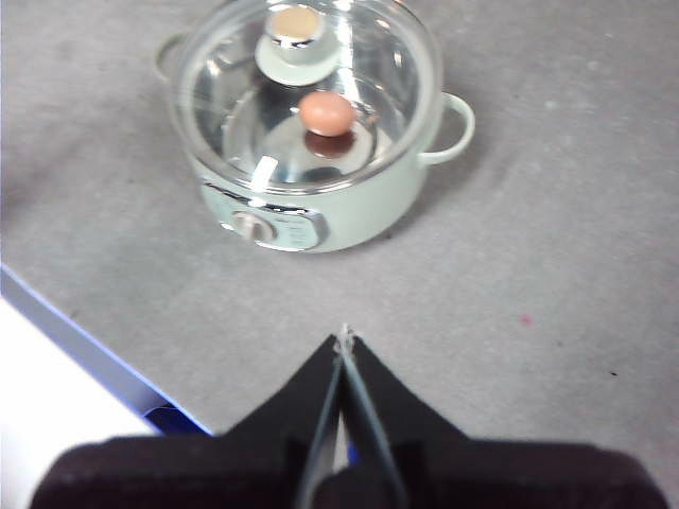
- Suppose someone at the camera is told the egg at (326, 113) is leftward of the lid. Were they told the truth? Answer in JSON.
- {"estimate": "no"}
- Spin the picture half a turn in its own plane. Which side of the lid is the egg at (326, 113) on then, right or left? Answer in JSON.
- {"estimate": "left"}
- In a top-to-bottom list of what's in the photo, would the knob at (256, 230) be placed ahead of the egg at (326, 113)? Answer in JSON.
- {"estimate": "no"}
